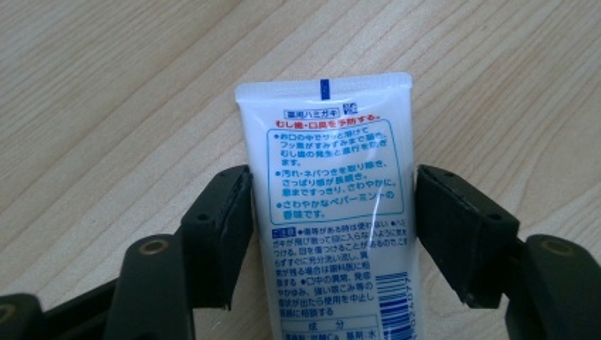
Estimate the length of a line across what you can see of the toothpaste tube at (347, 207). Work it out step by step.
True span ≈ 4.3 cm
Edges: (257, 211), (413, 205)
Span in the image = √((413 - 257)² + (211 - 205)²) = 156 px
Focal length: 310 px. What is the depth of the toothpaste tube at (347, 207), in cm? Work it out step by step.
Depth = focal length · true span / span in the image = 310 · 4.3 / 156 = 8.5 cm
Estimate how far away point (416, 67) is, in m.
0.116
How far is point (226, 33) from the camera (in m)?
0.116
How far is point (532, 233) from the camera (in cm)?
11.3
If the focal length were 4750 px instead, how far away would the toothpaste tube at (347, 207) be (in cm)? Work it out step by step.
Depth = focal length · true span / span in the image = 4750 · 4.3 / 156 = 130.9 cm
